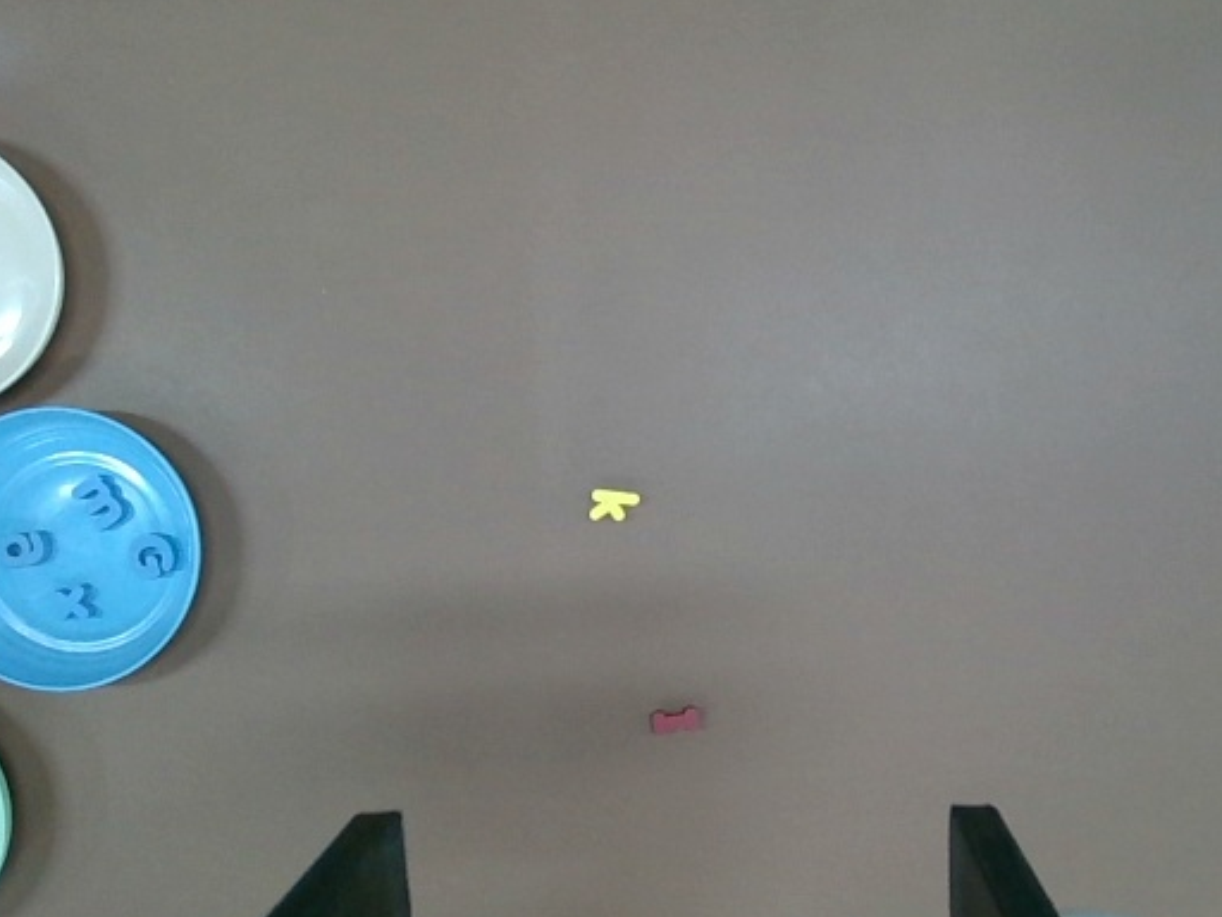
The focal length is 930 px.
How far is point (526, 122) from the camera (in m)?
0.651
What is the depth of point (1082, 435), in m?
0.664
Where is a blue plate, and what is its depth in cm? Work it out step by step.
Position in the image: (82, 519)
Opposite edges: (84, 411), (84, 688)
Size in pixels = 688 - 411 = 277 px
Physical size ≈ 19.5 cm
Distance from the camera = focal length · physical size / size in pixels = 930 · 19.5 / 277 = 65.5 cm
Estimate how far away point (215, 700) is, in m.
0.670
